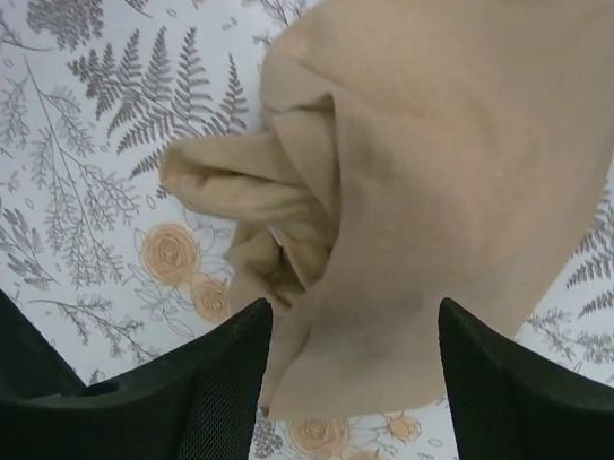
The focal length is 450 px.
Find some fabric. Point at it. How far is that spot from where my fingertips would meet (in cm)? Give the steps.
Where the fingertips would meet: pixel (353, 307), depth: about 14.9 cm
Fabric: pixel (453, 55), depth: about 19.4 cm
Ahead = object depth - fingertip depth = 19.4 - 14.9 = 4.5 cm
Right of the fingertips: about 4.4 cm
Down from the fingertips: about -10.5 cm
Distance = sqrt(ahead^2 + right^2 + down^2) = sqrt(4.5^2 + 4.4^2 + (-10.5)^2) = 12.2 cm
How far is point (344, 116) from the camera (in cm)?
14.8
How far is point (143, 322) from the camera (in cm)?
29.3
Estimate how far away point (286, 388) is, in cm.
23.5
